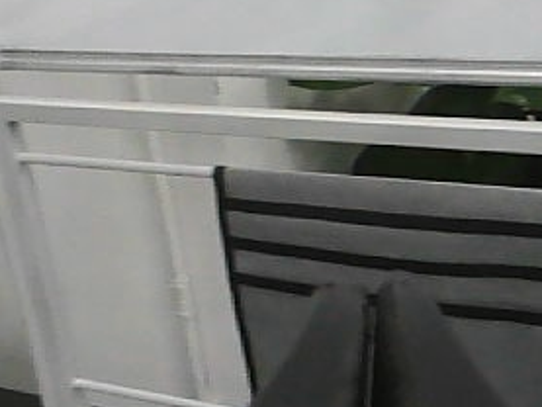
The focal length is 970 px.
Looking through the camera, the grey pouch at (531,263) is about 76.6 centimetres away.
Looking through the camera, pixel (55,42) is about 91.9 centimetres away.
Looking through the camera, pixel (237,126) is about 86.5 centimetres away.
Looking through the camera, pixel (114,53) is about 88.9 centimetres away.
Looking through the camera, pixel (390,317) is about 10.5 centimetres away.
